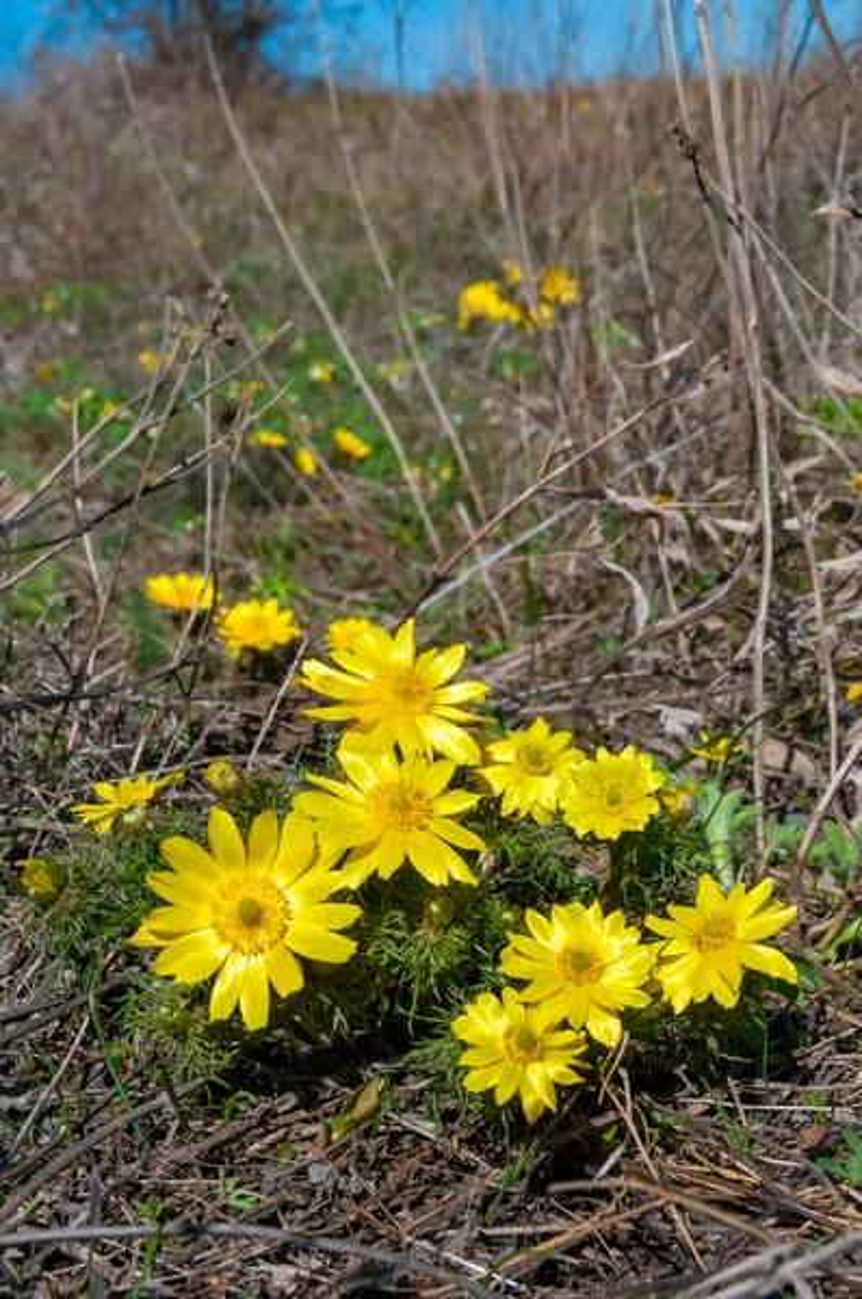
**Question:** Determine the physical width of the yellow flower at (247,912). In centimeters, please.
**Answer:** about 5.6 centimeters

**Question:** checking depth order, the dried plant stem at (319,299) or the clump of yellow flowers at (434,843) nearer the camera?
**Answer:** the clump of yellow flowers

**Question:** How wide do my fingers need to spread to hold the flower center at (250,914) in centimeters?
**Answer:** about 2.2 centimeters

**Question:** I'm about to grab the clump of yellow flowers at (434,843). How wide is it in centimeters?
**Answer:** about 22.8 centimeters

